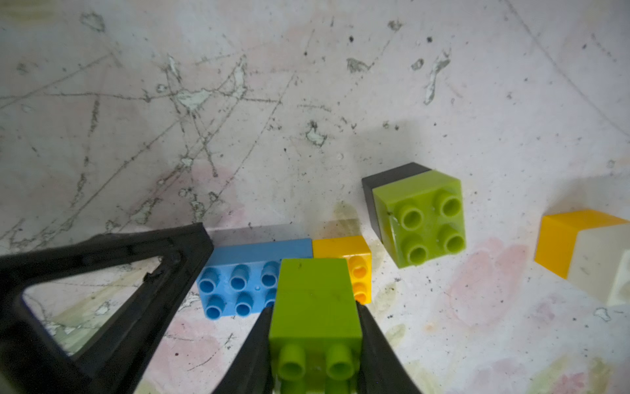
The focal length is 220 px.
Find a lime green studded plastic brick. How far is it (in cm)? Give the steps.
Pixel: (316, 337)
Endpoints: (270, 326), (360, 326)
Apparent size = 360 - 270 = 90 px
Physical size ≈ 3.4 cm
Distance = focal length × physical size / apparent size = 220 × 3.4 / 90 = 8.3 cm
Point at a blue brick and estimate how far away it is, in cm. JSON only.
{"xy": [237, 281], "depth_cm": 11.9}
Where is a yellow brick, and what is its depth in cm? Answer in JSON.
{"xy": [348, 248], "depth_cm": 12.9}
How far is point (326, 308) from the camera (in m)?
0.088
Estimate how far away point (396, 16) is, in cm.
10.7
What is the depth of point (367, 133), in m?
0.121
